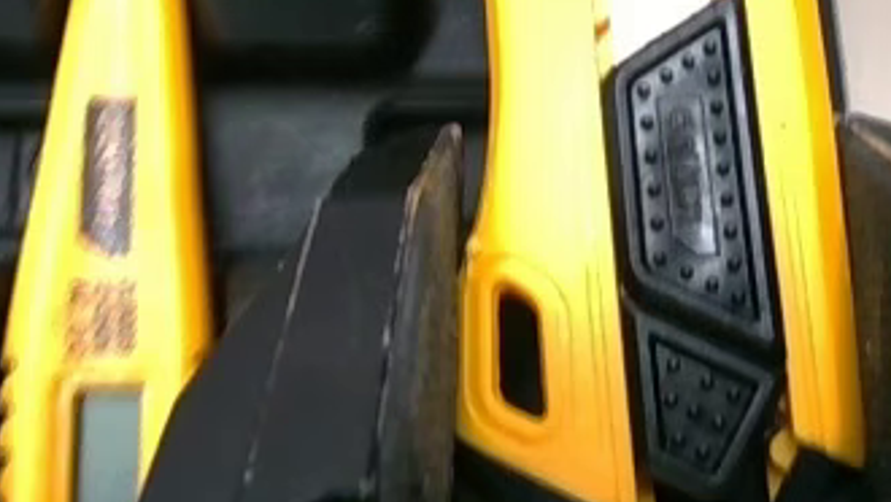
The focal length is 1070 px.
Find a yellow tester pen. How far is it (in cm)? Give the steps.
Pixel: (109, 338)
Edges: (23, 246), (207, 274)
Span in pixels = √((207 − 23)² + (274 − 246)²) = 186 px
Actual span ≈ 1.6 cm
Depth = focal length × actual span / span in pixels = 1070 × 1.6 / 186 = 9.2 cm
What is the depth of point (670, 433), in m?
0.087
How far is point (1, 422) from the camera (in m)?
0.089
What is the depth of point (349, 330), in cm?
6.6
